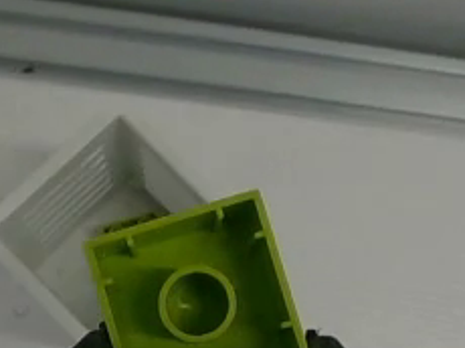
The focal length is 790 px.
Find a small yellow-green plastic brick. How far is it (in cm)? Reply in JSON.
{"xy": [195, 298], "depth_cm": 14.6}
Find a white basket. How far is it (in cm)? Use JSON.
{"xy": [110, 177], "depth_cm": 41.3}
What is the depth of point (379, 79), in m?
0.501
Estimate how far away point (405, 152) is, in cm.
47.6
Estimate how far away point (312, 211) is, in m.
0.462
